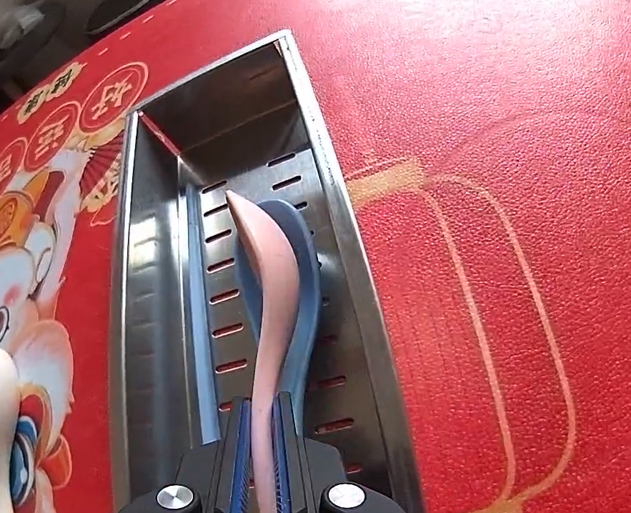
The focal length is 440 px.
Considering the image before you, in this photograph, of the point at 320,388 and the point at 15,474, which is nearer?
the point at 320,388

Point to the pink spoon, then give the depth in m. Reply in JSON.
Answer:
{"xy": [270, 304], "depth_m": 0.138}

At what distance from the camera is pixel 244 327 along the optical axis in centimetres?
17.6

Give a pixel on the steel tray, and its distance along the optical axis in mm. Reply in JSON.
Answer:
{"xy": [359, 275], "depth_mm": 126}

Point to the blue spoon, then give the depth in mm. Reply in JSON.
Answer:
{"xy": [302, 290], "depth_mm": 150}

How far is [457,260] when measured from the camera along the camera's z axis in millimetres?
161

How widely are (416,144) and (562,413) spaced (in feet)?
0.41

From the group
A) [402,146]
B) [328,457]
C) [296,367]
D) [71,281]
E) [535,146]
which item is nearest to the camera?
[328,457]

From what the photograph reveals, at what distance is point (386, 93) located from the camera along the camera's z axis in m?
0.21

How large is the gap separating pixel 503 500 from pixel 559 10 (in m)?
0.26

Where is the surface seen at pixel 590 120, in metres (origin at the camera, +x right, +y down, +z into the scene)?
(0.128, -0.065, 0.168)

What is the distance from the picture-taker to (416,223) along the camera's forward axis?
0.569 feet

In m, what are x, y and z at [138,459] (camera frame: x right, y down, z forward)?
(-0.058, 0.067, 0.126)

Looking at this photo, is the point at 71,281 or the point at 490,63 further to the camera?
the point at 71,281

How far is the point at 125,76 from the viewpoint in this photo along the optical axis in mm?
324

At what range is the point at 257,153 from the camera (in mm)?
220

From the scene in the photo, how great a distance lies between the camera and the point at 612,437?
0.11 m

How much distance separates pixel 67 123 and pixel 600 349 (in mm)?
396

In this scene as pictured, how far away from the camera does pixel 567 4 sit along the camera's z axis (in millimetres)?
206

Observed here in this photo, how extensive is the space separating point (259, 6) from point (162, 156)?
16.6 cm
